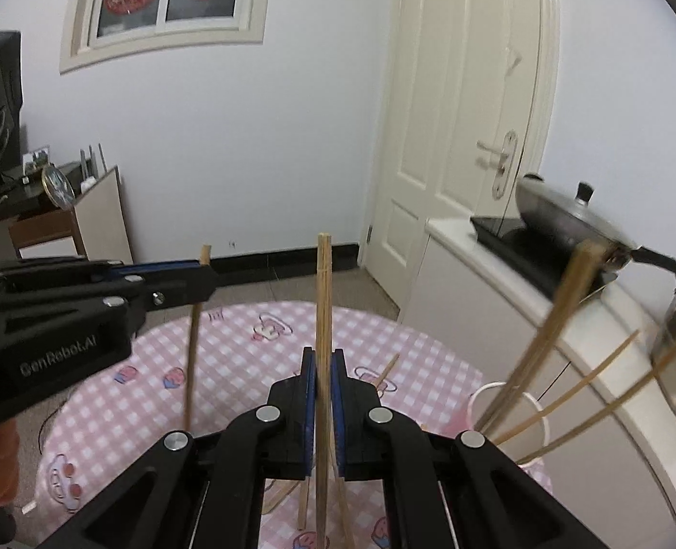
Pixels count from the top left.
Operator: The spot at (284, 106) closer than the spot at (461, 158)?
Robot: No
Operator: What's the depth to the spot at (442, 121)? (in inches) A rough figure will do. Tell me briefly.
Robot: 43 in from the camera.
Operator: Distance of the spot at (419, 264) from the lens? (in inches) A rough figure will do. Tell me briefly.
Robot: It's roughly 25 in from the lens.
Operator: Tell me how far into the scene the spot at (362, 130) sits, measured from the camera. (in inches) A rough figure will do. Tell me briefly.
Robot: The depth is 59 in.
